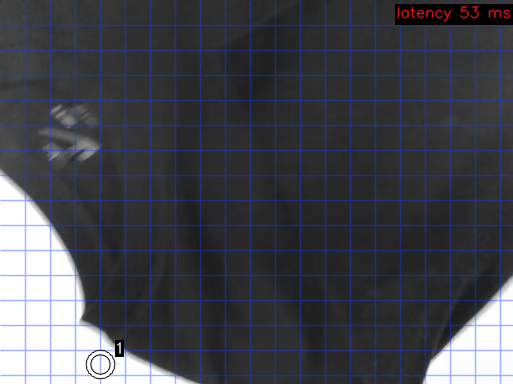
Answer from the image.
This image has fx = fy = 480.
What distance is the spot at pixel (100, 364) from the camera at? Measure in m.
0.250 m.
